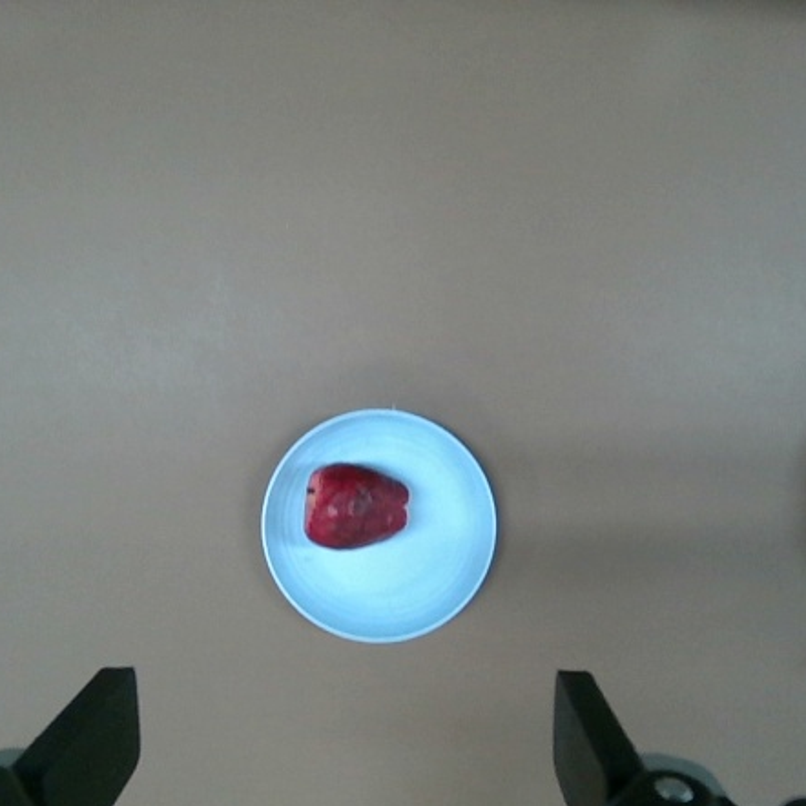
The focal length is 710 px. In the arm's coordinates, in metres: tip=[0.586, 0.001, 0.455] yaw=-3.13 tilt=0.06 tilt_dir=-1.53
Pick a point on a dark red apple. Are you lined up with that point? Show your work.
Dark red apple: at (354, 506)
Where the gripper would land: (379, 507)
Offset right in the image ≈ -0.020 m
Offset up in the image ≈ 0.002 m
Image right, in the arm's axes = (cos(yaw), sin(yaw)) = (cos(-3.13), sin(-3.13)) = (-1.000, -0.012)
Image up, in the arm's axes = (-sin(yaw), cos(yaw)) = (0.012, -1.000)
Move = offset right × image right + offset up × image up = -0.020 × (-1.000, -0.012) + 0.002 × (0.012, -1.000) = (0.020, -0.002) m
New position = tip + move = (0.586, 0.001) + (0.020, -0.002) = (0.606, -0.001) m
Length of the move = √(0.020² + (-0.002)²) = 0.02010 m
Lined up (within 0.02 m)? 0.02010 ≥ 0.02, so no
